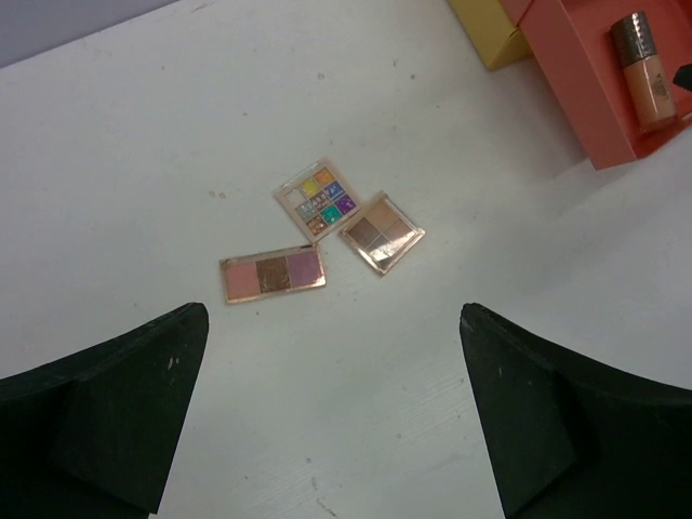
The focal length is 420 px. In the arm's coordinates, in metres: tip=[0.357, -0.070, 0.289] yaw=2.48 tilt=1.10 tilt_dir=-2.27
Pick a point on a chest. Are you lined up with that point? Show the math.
Chest: at (489, 32)
Where the gripper would land, going straight down: (325, 341)
Offset right in the image ≈ 0.180 m
Offset up in the image ≈ 0.333 m
Image right, in the arm's axes = (cos(yaw), sin(yaw)) = (cos(2.48), sin(2.48)) = (-0.789, 0.614)
Image up, in the arm's axes = (-sin(yaw), cos(yaw)) = (-0.614, -0.789)
Move = offset right * image right + offset up * image up = 0.180 * (-0.789, 0.614) + 0.333 * (-0.614, -0.789) = (-0.346, -0.152) m
Goal = tip + move = (0.357, -0.070) + (-0.346, -0.152) = (0.011, -0.222) m
Length of the move = sqrt((-0.346)^2 + (-0.152)^2) = 0.378 m
Lined up (within 0.02 m)? 0.378 >= 0.02, so no
